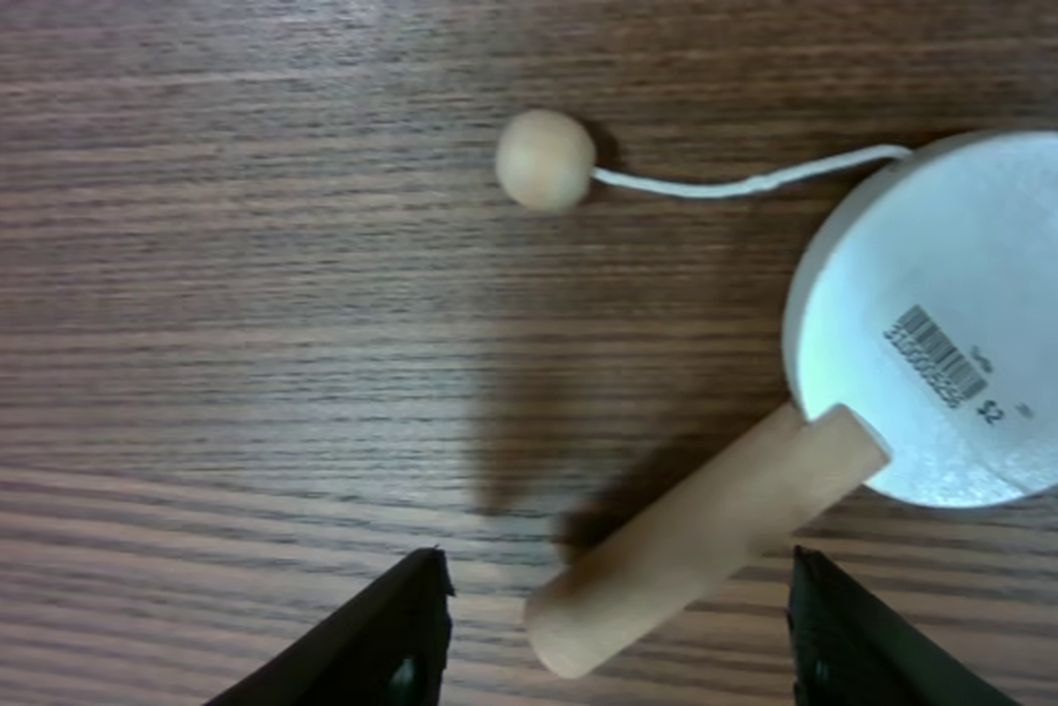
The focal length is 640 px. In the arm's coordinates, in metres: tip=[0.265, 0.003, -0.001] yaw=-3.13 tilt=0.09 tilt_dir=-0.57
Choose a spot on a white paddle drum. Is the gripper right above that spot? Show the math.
White paddle drum: pixel (998, 301)
Where the gripper would land: (615, 579)
Offset right in the image ≈ 0.046 m
Offset up in the image ≈ 0.044 m
Image right, in the arm's axes = (cos(yaw), sin(yaw)) = (cos(-3.13), sin(-3.13)) = (-1.000, -0.012)
Image up, in the arm's axes = (-sin(yaw), cos(yaw)) = (0.012, -1.000)
Move = offset right · image right + offset up · image up = 0.046 · (-1.000, -0.012) + 0.044 · (0.012, -1.000) = (-0.045, -0.045) m
New position = tip + move = (0.265, 0.003) + (-0.045, -0.045) = (0.220, -0.042) m
Length of the move = √((-0.045)² + (-0.045)²) = 0.064 m
Lined up (within 0.02 m)? 0.064 ≥ 0.02, so no
